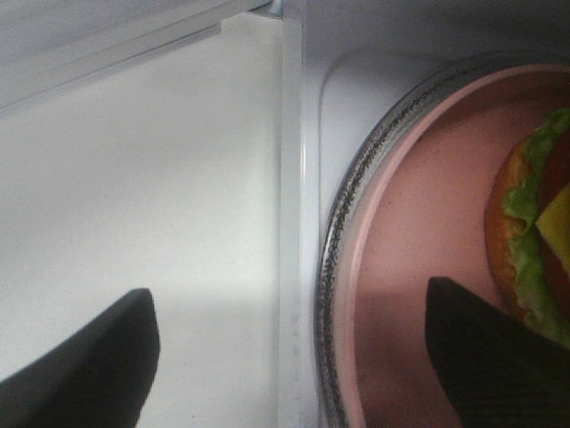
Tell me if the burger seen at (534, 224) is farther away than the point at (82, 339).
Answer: yes
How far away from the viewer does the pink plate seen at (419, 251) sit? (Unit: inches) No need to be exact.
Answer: 7in
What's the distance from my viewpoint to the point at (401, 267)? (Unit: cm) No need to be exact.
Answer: 18cm
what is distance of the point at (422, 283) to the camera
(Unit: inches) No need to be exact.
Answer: 7in
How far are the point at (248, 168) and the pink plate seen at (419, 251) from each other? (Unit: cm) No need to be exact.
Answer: 9cm
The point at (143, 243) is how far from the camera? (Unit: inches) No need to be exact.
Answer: 8in
